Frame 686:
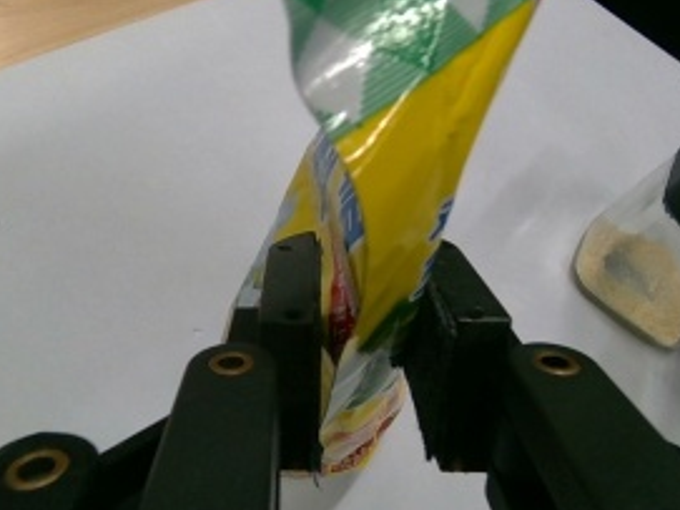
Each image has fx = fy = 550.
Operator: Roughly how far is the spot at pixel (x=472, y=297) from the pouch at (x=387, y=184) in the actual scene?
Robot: roughly 1.0 inches
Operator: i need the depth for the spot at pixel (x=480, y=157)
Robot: roughly 13.6 inches
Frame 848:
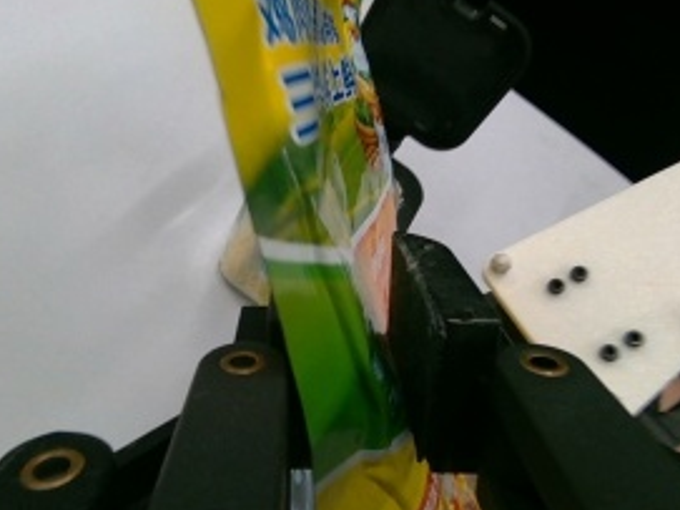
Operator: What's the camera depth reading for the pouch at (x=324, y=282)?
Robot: roughly 2.9 inches
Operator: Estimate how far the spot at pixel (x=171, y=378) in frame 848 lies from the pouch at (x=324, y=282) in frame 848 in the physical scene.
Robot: roughly 8.5 inches
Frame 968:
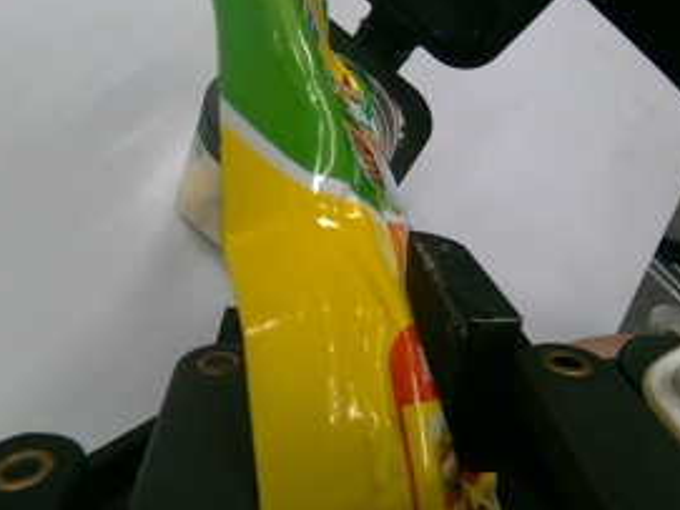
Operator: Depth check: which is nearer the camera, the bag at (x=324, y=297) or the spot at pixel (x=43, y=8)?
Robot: the bag at (x=324, y=297)
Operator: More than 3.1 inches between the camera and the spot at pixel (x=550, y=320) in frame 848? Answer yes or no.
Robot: yes
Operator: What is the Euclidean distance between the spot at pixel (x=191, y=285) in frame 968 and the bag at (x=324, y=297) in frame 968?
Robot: roughly 7.4 inches
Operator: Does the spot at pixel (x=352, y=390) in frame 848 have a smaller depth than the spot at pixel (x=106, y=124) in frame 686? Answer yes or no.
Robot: yes
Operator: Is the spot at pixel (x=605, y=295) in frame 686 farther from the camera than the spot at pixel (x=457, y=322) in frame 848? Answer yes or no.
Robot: yes
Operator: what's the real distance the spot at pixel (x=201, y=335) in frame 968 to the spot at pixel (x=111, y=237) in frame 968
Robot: roughly 2.3 inches
